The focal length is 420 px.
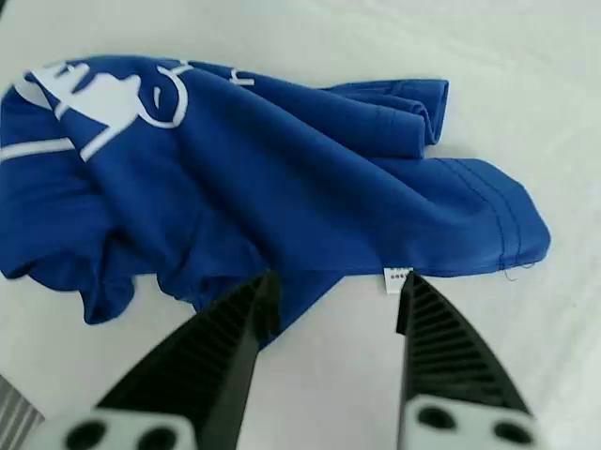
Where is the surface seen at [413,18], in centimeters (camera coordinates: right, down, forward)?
(5.6, -10.2, 21.0)

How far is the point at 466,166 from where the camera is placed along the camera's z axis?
0.170m

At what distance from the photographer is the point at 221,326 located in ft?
0.345

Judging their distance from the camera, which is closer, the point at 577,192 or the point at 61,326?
the point at 577,192

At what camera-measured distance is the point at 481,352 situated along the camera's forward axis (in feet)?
0.308

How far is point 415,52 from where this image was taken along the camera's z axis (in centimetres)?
20.8

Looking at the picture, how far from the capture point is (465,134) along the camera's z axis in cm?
19.7

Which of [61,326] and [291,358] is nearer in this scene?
[291,358]

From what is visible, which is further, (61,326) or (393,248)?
(61,326)

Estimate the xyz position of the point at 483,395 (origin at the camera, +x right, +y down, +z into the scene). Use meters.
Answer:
(0.035, 0.033, 0.082)

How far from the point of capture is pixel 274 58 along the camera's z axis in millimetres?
232

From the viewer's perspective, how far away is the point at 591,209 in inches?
7.01

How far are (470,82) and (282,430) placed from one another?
190 millimetres

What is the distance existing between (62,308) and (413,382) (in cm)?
24.2

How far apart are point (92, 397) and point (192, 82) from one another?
18.7 centimetres

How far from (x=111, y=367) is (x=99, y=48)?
198 millimetres

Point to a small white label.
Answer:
[399,275]

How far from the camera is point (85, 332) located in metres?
0.252
